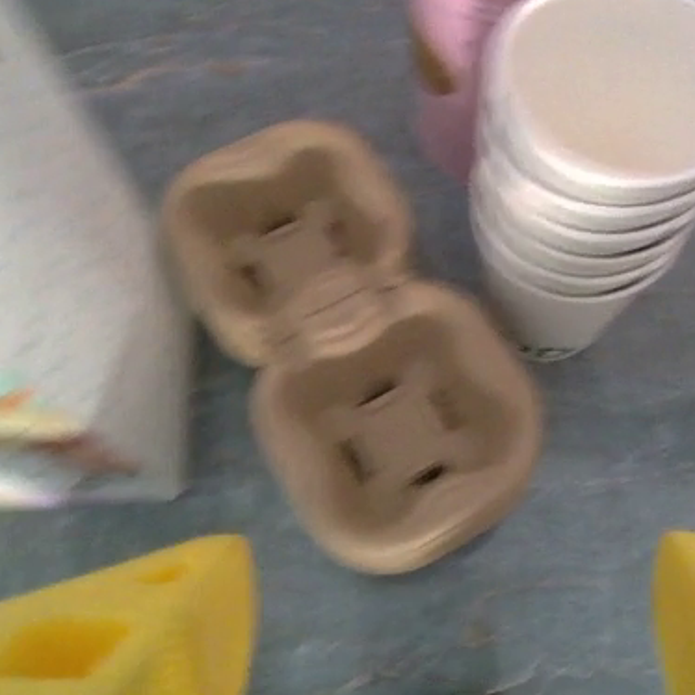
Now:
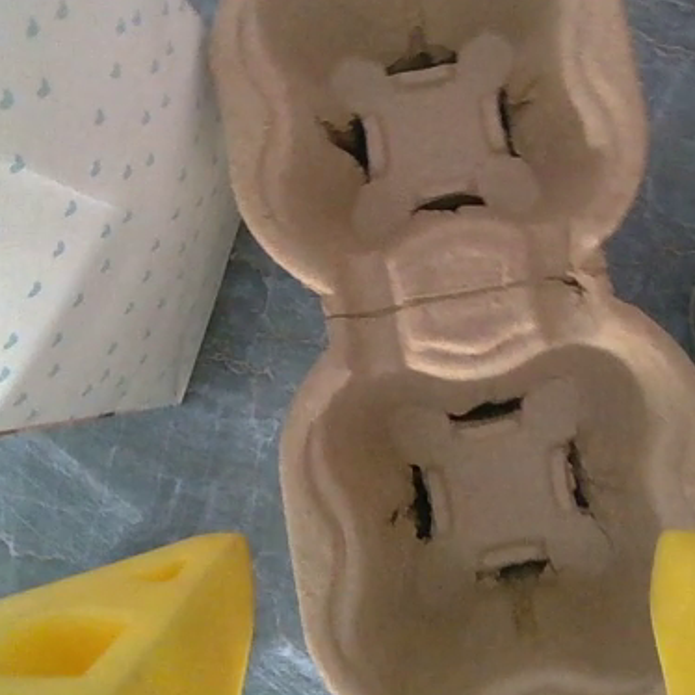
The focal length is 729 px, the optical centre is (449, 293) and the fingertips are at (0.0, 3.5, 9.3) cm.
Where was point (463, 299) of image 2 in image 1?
[333, 306]
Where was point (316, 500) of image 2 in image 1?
[288, 435]
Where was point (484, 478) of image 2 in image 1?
[388, 432]
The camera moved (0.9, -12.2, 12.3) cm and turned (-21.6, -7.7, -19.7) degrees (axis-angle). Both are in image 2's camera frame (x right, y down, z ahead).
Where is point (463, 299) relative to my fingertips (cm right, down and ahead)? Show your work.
Match in image 1: (333, 306)
Lens distortion: small
Without the rotation = (333, 306) rotated by (21.6, 7.7, 19.7) degrees = (478, 0)
Shift in y = 0 - 299 = -299 px
Pixels from centre = 0 - 293 = -293 px
Depth = (focal length × move down - pixels from centre × move ahead) / shift = (729 × (-12.2) - (-293) × 12.3) / (-299) = (-8893.8 - (-3603.9)) / (-299) = -5289.9 / (-299) = 17.7 cm
Right of the camera = (x - centre x) × depth / focal length = (463 - 449) × 17.7 / 729 = 0.3 cm
Down from the camera = (y - centre y) × depth / focal length = (299 - 293) × 17.7 / 729 = 0.1 cm
Offset = (right, down, depth) - fingertips = (0.3, 0.1, 17.7) - (0.0, 3.5, 9.3) = (0.3, -3.4, 8.4) cm
Between the fingers? no
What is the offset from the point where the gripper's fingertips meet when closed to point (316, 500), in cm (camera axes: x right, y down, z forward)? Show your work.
Match in image 1: (288, 435)
Lens distortion: small
Without the rotation = (288, 435) rotated by (21.6, 7.7, 19.7) degrees = (396, 116)
Shift in y = 116 - 500 = -384 px
Pixels from centre = 116 - 293 = -177 px
Depth = (focal length × move down - pixels from centre × move ahead) / shift = (729 × (-12.2) - (-177) × 12.3) / (-384) = (-8893.8 - (-2177.1)) / (-384) = -6716.7 / (-384) = 17.5 cm
Right of the camera = (x - centre x) × depth / focal length = (316 - 449) × 17.5 / 729 = -3.2 cm
Down from the camera = (y - centre y) × depth / focal length = (500 - 293) × 17.5 / 729 = 5.0 cm
Offset = (right, down, depth) - fingertips = (-3.2, 5.0, 17.5) - (0.0, 3.5, 9.3) = (-3.2, 1.5, 8.2) cm
Between the fingers? no
